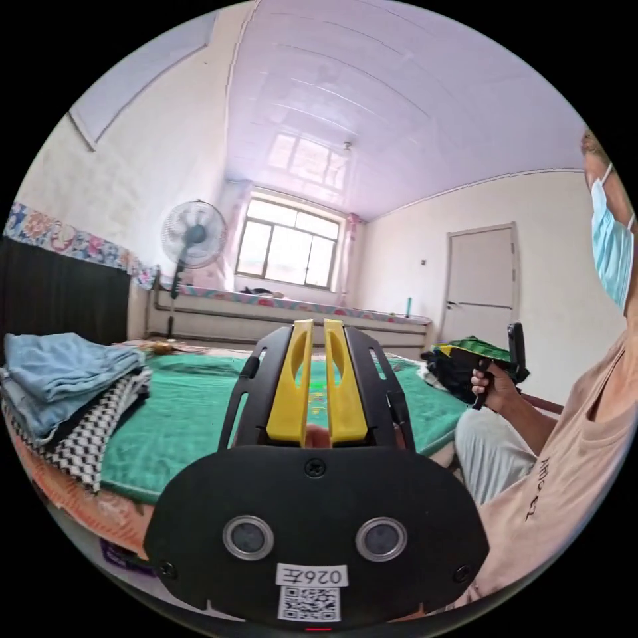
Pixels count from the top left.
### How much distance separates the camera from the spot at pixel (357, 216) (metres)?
roughly 4.11 metres

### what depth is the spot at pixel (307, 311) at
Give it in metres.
roughly 2.01 metres

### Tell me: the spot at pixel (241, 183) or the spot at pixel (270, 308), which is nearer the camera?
the spot at pixel (270, 308)

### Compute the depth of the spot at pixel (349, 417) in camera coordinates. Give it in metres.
roughly 0.07 metres

